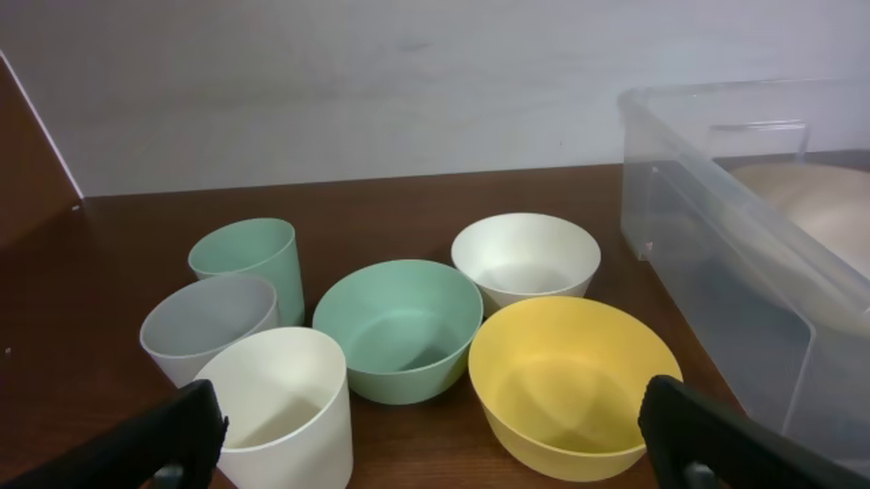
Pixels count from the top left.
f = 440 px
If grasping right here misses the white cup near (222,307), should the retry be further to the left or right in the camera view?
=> left
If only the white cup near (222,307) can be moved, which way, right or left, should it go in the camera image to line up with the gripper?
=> right
